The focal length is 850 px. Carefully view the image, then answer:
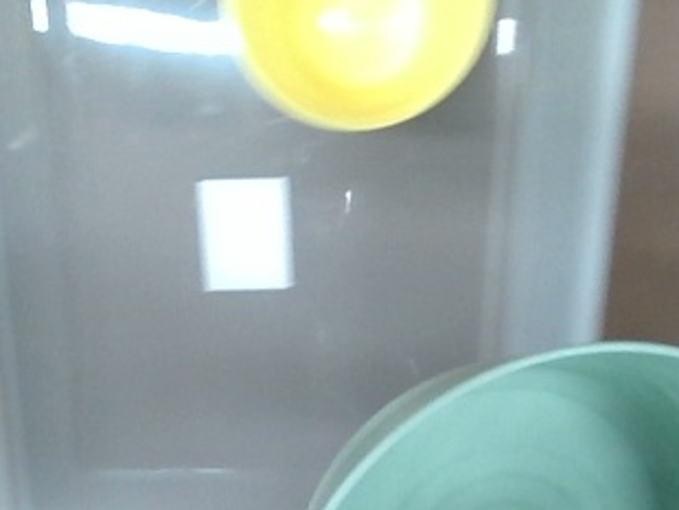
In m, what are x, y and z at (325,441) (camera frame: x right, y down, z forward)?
(-0.006, 0.083, 0.371)

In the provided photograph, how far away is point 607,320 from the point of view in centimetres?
35.9

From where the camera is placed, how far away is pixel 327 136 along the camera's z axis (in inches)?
13.72

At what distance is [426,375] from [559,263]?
98 millimetres

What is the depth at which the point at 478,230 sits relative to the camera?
0.353 meters

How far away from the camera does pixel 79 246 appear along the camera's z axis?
0.358 m

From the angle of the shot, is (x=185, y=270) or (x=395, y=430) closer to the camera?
(x=395, y=430)

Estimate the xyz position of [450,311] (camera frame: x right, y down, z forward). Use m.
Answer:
(0.047, 0.025, 0.359)

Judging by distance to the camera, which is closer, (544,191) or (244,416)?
(544,191)

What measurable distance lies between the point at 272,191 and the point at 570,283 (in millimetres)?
134

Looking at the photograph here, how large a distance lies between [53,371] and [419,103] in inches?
8.09

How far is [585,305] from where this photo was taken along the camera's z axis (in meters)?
0.260

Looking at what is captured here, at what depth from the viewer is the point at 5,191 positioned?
355mm

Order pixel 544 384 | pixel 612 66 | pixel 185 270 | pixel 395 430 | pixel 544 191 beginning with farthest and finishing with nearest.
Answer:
pixel 185 270
pixel 544 191
pixel 612 66
pixel 544 384
pixel 395 430

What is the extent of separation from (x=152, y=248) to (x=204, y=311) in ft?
0.112

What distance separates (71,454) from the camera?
376 mm

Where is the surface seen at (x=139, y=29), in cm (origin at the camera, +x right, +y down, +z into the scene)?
(-7.8, -8.7, 34.2)

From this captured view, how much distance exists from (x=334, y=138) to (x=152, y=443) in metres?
0.156

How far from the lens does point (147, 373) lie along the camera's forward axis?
14.48 inches

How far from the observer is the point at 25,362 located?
0.369 m

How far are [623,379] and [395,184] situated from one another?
0.176m

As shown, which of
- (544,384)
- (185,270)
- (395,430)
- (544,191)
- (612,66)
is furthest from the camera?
(185,270)

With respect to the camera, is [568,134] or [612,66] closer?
[612,66]
